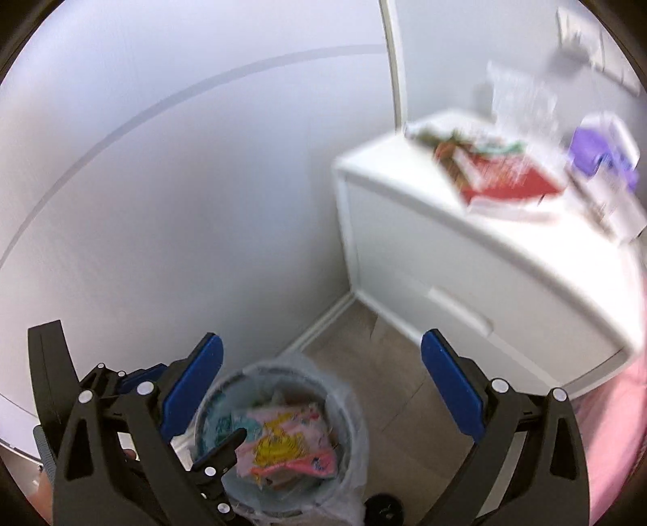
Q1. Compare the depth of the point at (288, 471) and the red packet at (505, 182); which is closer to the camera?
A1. the red packet at (505, 182)

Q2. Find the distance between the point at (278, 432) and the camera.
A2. about 13.3 in

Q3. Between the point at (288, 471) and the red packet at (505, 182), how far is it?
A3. about 18.5 in

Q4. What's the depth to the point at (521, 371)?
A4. about 8.5 in

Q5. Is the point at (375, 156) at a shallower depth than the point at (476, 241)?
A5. no

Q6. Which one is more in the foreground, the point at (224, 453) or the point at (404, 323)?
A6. the point at (224, 453)

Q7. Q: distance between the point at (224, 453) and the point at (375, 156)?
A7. about 13.0 in

